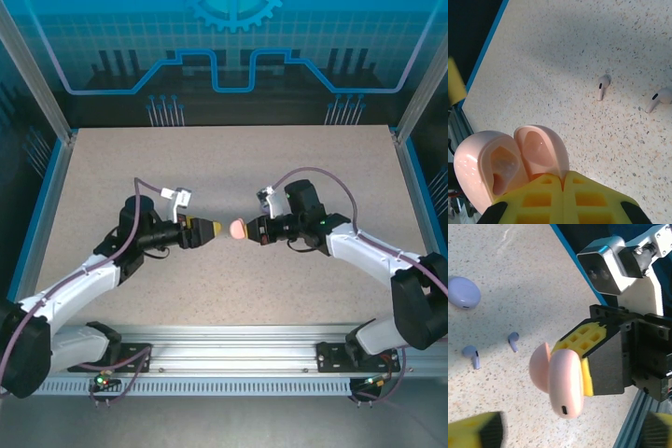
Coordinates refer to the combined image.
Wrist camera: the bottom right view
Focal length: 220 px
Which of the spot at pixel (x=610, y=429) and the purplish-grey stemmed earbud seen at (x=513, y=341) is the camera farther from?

spot at pixel (x=610, y=429)

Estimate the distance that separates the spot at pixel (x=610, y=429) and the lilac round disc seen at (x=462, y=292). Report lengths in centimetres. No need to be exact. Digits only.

36

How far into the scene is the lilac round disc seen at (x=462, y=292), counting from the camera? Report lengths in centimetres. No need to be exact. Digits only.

32

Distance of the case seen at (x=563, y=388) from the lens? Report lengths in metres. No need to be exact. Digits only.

0.13

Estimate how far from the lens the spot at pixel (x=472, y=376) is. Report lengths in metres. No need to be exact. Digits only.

0.29

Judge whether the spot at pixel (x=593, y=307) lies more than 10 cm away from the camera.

yes

